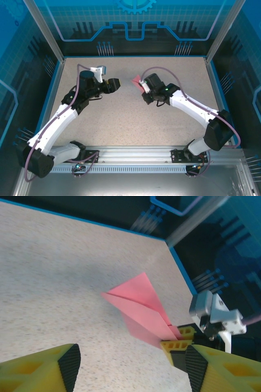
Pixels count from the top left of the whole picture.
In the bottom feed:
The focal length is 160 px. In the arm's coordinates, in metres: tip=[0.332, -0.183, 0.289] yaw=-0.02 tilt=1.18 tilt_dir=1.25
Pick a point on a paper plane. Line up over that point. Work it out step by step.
Paper plane: pixel (140, 310)
Spot straight below the gripper: (42, 385)
Error right in the picture ≈ 0.080 m
Error up in the picture ≈ 0.096 m
Picture right, in the arm's axes = (cos(yaw), sin(yaw)) = (cos(-0.02), sin(-0.02)) = (1.000, -0.020)
Picture up, in the arm's axes = (-sin(yaw), cos(yaw)) = (0.020, 1.000)
Move = error right · picture right + error up · picture up = 0.080 · (1.000, -0.020) + 0.096 · (0.020, 1.000) = (0.082, 0.094) m
New position = tip + move = (0.332, -0.183) + (0.082, 0.094) = (0.414, -0.089) m
Length of the move = √(0.082² + 0.094²) = 0.125 m
Lined up to begin with (within 0.02 m)? 0.125 ≥ 0.02, so no
